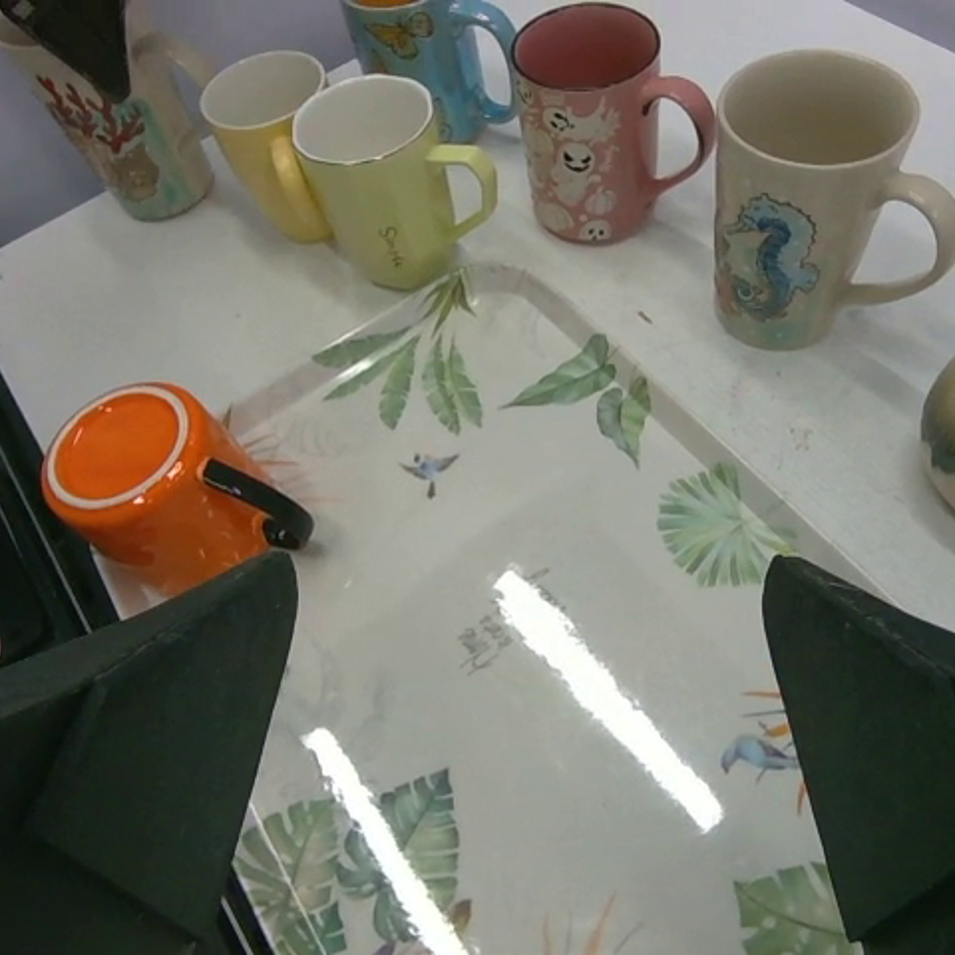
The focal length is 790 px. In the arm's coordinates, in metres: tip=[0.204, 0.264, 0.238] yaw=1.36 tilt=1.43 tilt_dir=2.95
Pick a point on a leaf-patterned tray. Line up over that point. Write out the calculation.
Leaf-patterned tray: at (530, 747)
Going straight down, the gripper lands at: (596, 797)
Offset right in the picture ~ -0.029 m
Offset up in the picture ~ 0.022 m
Picture right, in the arm's axes = (cos(yaw), sin(yaw)) = (cos(1.36), sin(1.36)) = (0.209, 0.978)
Picture up, in the arm's axes = (-sin(yaw), cos(yaw)) = (-0.978, 0.209)
Move = offset right * picture right + offset up * picture up = -0.029 * (0.209, 0.978) + 0.022 * (-0.978, 0.209) = (-0.028, -0.024) m
Target = tip + move = (0.204, 0.264) + (-0.028, -0.024) = (0.176, 0.240) m
Length of the move = sqrt((-0.028)**2 + (-0.024)**2) = 0.037 m
Lined up already (within 0.02 m)? 0.037 >= 0.02, so no
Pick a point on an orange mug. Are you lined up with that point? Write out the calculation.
Orange mug: at (144, 476)
Going straight down, the gripper lands at: (596, 797)
Offset right in the picture ~ -0.201 m
Offset up in the picture ~ 0.129 m
Picture right, in the arm's axes = (cos(yaw), sin(yaw)) = (cos(1.36), sin(1.36)) = (0.209, 0.978)
Picture up, in the arm's axes = (-sin(yaw), cos(yaw)) = (-0.978, 0.209)
Move = offset right * picture right + offset up * picture up = -0.201 * (0.209, 0.978) + 0.129 * (-0.978, 0.209) = (-0.168, -0.170) m
Target = tip + move = (0.204, 0.264) + (-0.168, -0.170) = (0.036, 0.094) m
Length of the move = sqrt((-0.168)**2 + (-0.170)**2) = 0.239 m
Lined up (within 0.02 m)? 0.239 >= 0.02, so no
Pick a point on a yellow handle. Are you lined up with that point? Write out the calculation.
Yellow handle: at (291, 174)
Going straight down, the gripper lands at: (596, 797)
Offset right in the picture ~ -0.171 m
Offset up in the picture ~ 0.347 m
Picture right, in the arm's axes = (cos(yaw), sin(yaw)) = (cos(1.36), sin(1.36)) = (0.209, 0.978)
Picture up, in the arm's axes = (-sin(yaw), cos(yaw)) = (-0.978, 0.209)
Move = offset right * picture right + offset up * picture up = -0.171 * (0.209, 0.978) + 0.347 * (-0.978, 0.209) = (-0.375, -0.095) m
Target = tip + move = (0.204, 0.264) + (-0.375, -0.095) = (-0.171, 0.169) m
Length of the move = sqrt((-0.375)**2 + (-0.095)**2) = 0.387 m
Lined up (within 0.02 m)? 0.387 >= 0.02, so no
